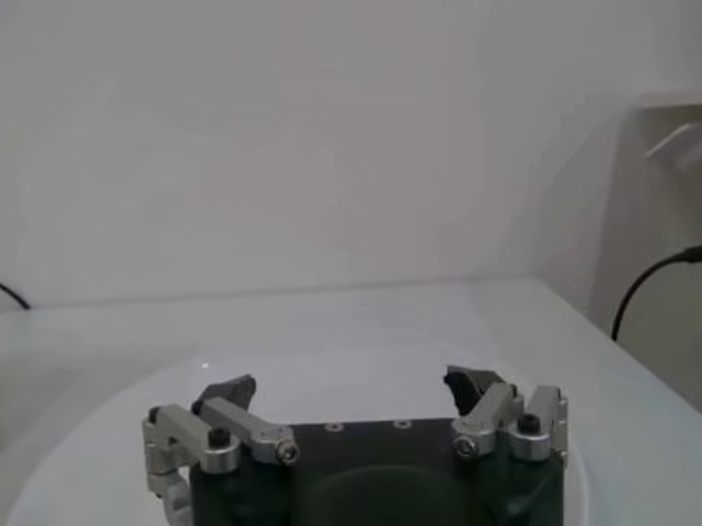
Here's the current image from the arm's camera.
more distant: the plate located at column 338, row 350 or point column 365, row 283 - point column 365, row 283
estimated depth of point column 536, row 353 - 16.9 inches
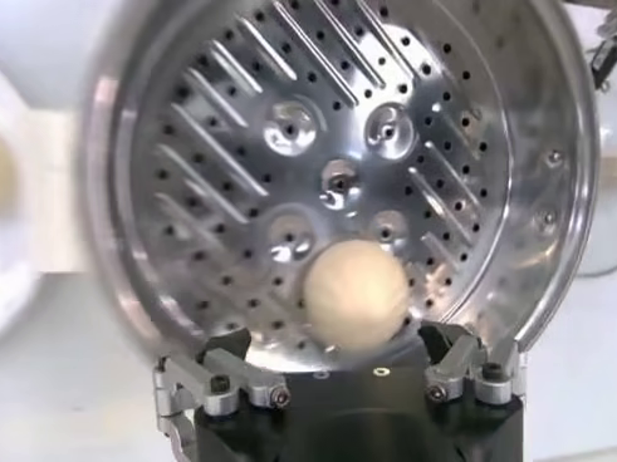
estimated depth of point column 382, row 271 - 10.8 inches
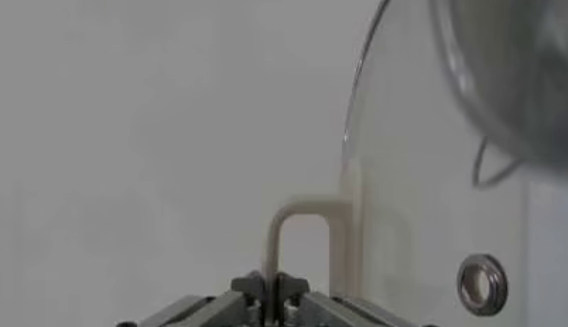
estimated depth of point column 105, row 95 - 22.1 inches
